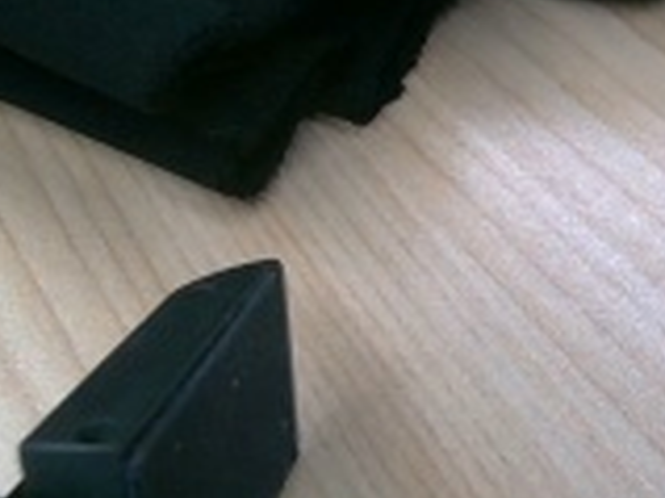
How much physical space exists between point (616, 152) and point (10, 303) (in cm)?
8.0

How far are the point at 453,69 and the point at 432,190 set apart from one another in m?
0.021

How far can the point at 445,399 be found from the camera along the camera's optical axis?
10.6 cm

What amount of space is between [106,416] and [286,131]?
65 mm

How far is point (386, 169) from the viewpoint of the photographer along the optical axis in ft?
0.405

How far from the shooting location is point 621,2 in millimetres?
131

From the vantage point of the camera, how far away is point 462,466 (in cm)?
10.2

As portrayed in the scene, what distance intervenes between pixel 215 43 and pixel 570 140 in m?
0.047

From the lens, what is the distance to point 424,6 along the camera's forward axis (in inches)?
5.13

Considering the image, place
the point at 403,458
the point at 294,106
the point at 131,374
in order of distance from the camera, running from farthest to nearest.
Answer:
the point at 294,106, the point at 403,458, the point at 131,374

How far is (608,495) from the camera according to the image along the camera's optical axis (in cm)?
9.7

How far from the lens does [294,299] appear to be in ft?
0.383

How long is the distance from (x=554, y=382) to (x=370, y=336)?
0.023 metres

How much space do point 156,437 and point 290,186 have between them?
6.4 centimetres

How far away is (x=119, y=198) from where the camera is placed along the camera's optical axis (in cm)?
12.9

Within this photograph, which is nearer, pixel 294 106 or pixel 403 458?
pixel 403 458

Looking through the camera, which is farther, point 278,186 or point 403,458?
point 278,186

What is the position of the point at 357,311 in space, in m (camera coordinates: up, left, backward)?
(-0.008, -0.003, -0.114)

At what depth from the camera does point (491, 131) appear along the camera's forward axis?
0.406 ft

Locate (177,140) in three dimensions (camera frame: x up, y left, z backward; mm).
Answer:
(14, 20, -127)

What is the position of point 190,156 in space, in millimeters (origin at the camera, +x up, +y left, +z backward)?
(12, 18, -126)

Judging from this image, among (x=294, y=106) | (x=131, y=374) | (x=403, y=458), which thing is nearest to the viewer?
(x=131, y=374)
